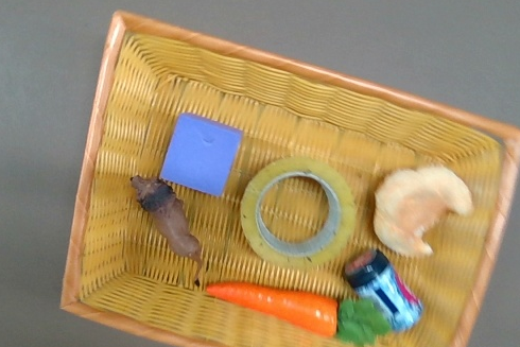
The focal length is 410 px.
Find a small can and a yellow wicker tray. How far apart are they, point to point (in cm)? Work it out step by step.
Small can: pixel (373, 278), depth ≈ 41.2 cm
Yellow wicker tray: pixel (162, 71), depth ≈ 41.1 cm
Difference in the image plane ≈ 29.6 cm
Depth difference = 41.2 - 41.1 = 0.1 cm
Straight-line distance = √(difference in the image plane² + depth difference²) = √(29.6² + 0.1²) = 29.6 cm
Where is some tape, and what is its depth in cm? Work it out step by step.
Position in the image: (323, 246)
Edges: (241, 212), (354, 212)
Size in the image = 354 - 241 = 113 px
True size ≈ 11.0 cm
Depth = focal length × true size / size in the image = 410 × 11.0 / 113 = 39.9 cm
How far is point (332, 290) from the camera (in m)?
0.46
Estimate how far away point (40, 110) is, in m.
0.43
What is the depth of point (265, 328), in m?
0.43
